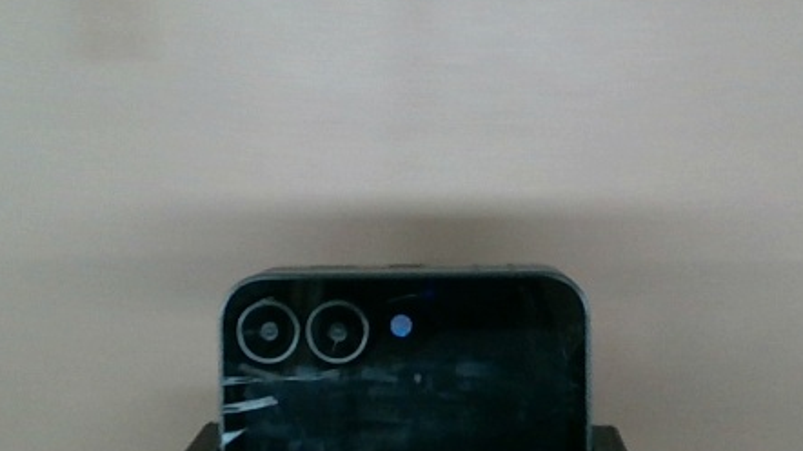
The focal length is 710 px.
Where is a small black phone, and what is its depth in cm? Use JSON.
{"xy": [406, 404], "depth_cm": 13.5}
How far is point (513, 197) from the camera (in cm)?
22.9
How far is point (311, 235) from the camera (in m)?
0.229
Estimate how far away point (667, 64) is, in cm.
22.6
